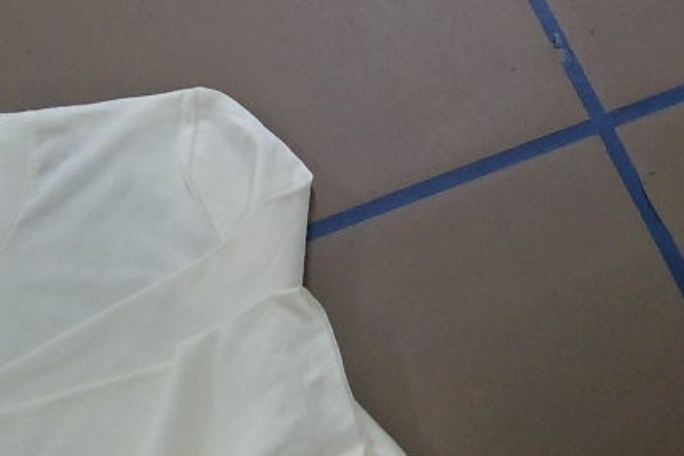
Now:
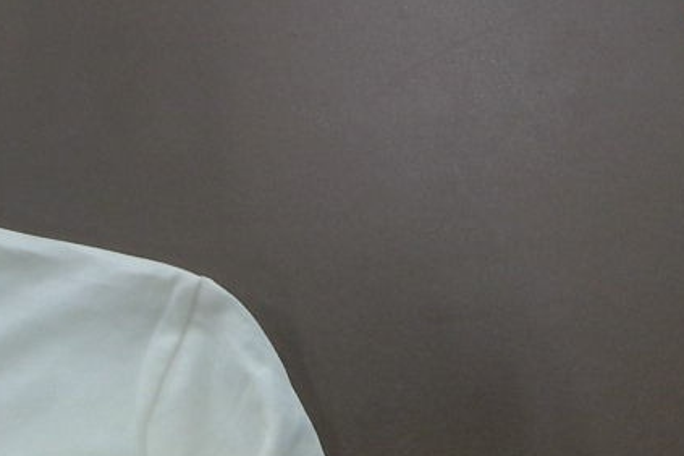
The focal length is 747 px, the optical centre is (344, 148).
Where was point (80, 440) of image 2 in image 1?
[155, 203]
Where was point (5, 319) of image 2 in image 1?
[94, 153]
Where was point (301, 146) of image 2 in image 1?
[249, 17]
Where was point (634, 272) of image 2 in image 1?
[461, 36]
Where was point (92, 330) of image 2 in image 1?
[148, 146]
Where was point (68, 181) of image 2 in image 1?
[112, 71]
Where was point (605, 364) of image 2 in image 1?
[452, 88]
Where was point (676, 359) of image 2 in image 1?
[493, 75]
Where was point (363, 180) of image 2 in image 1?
[291, 27]
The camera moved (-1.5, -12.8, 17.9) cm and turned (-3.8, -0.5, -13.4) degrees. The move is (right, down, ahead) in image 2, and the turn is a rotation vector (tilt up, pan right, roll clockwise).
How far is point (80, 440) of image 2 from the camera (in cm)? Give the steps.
In image 1: (155, 203)
Lens distortion: small
Without the rotation = (155, 203) rotated by (3.8, 0.5, 13.4) degrees = (160, 109)
Disparity in y = 109 - 440 = -331 px
Pixels from centre = 109 - 148 = -39 px
Depth = (focal length · move down - pixels from centre · move ahead) / disparity = (747 · (-12.8) - (-39) · 17.9) / (-331) = (-9561.6 - (-698.1)) / (-331) = -8863.5 / (-331) = 26.8 cm
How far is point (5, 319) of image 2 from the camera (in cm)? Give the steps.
In image 1: (94, 153)
Lens distortion: small
Without the rotation = (94, 153) rotated by (3.8, 0.5, 13.4) degrees = (112, 46)
Disparity in y = 46 - 319 = -273 px
Pixels from centre = 46 - 148 = -102 px
Depth = (focal length · move down - pixels from centre · move ahead) / disparity = (747 · (-12.8) - (-102) · 17.9) / (-273) = (-9561.6 - (-1825.8)) / (-273) = -7735.8 / (-273) = 28.3 cm
